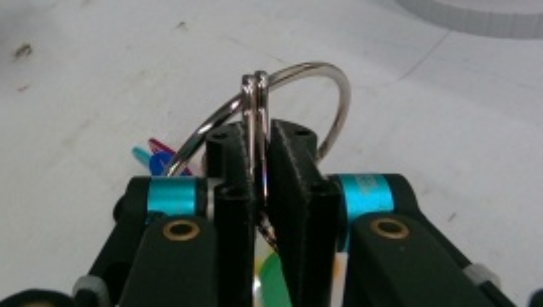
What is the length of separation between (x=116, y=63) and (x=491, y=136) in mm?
241

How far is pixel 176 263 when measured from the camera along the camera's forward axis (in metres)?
0.06

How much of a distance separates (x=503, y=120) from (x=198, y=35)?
192 mm

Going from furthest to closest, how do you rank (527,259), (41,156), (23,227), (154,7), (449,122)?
(154,7)
(41,156)
(23,227)
(449,122)
(527,259)

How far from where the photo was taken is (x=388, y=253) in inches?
2.61

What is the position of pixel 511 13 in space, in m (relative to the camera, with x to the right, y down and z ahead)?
(0.114, -0.068, 0.226)

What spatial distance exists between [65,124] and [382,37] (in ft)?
0.69

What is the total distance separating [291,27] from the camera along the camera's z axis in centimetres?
28.2

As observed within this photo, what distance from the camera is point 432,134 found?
0.21 m

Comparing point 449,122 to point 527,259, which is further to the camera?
point 449,122

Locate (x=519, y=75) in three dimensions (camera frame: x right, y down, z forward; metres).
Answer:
(0.114, -0.036, 0.219)

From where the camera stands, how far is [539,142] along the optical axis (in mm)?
197

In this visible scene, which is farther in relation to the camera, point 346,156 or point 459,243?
point 346,156

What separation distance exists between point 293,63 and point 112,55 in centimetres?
14.5

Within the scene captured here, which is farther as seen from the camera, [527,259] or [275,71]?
[275,71]

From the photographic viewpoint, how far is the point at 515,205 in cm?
18.4

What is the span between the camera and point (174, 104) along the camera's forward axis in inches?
10.53

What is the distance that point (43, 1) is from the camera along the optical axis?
0.41 m

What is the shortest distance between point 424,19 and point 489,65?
4.7 cm

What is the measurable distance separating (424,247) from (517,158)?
149mm

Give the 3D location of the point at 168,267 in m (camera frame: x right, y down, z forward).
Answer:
(-0.014, 0.016, 0.060)

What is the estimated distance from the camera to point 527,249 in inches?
6.83

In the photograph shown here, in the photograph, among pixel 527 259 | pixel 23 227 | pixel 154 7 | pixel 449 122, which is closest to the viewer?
pixel 527 259
